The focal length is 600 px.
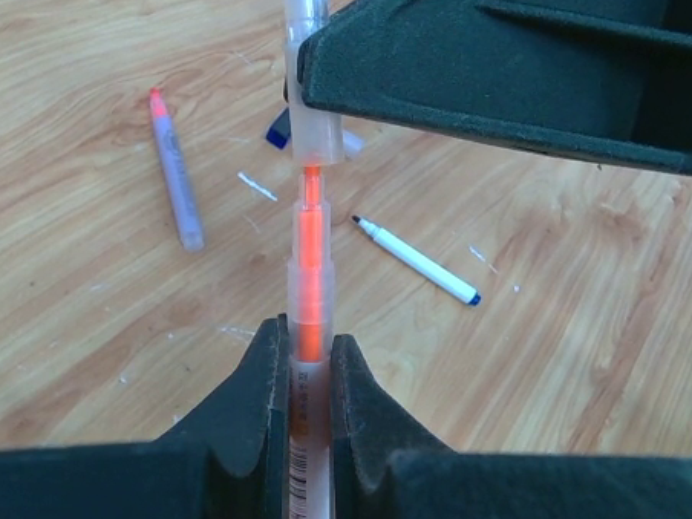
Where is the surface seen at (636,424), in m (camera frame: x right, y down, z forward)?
(0.172, 0.098, 0.359)

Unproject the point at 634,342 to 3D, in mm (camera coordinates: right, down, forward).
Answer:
(188, 54, 397)

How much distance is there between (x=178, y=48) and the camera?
1.200 feet

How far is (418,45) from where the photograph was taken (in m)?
0.109

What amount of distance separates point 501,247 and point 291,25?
0.305 meters

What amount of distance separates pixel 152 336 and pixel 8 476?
0.246 m

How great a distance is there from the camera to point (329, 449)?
77mm

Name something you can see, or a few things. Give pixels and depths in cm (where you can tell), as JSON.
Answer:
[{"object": "clear cap", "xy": [320, 137]}, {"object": "orange pen", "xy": [311, 277], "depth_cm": 12.5}, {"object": "blue-tipped white pen", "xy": [417, 259], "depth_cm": 34.6}, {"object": "red-tipped grey pen", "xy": [172, 175], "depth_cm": 30.5}]

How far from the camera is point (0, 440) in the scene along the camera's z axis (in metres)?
0.221

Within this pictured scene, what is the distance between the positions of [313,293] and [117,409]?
15.9 cm

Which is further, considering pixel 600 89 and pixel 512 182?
pixel 512 182

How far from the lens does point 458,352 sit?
333mm

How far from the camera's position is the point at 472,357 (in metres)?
0.335

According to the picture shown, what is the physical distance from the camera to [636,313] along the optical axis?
41.2cm

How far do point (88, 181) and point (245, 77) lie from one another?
131mm

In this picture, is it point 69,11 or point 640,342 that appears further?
point 640,342

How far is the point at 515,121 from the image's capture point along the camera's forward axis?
11.8 cm

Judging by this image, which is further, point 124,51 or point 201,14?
point 201,14
